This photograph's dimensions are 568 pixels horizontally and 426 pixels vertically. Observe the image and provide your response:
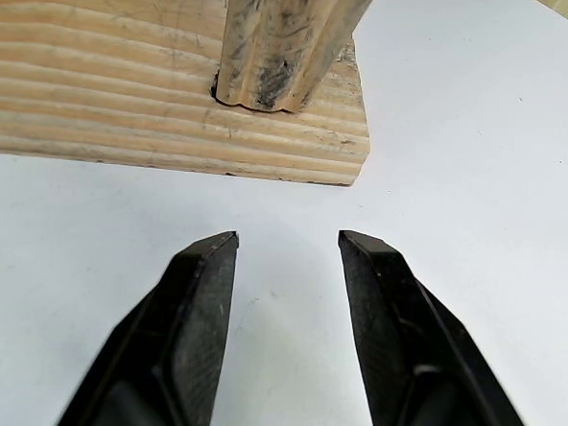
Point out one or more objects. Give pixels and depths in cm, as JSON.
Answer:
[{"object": "leg", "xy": [283, 37], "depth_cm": 10.3}]

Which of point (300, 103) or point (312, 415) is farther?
point (300, 103)

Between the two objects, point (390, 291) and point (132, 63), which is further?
point (132, 63)

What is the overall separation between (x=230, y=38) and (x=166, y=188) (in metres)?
0.065

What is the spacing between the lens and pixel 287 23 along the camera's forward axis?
9.9 cm

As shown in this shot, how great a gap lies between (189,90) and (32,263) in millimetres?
91

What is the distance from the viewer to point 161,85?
0.128m

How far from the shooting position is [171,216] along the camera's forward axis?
12.4 cm

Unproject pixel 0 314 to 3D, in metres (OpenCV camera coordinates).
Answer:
(-0.095, 0.034, 0.096)

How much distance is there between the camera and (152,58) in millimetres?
132

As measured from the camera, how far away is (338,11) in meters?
0.097

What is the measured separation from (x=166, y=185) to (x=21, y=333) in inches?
2.85

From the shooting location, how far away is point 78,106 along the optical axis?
0.395ft

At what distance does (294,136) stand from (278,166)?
0.015m

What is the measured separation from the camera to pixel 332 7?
0.096 meters

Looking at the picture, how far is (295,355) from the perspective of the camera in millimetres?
104

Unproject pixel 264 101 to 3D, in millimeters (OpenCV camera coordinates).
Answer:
(-8, -48, 128)
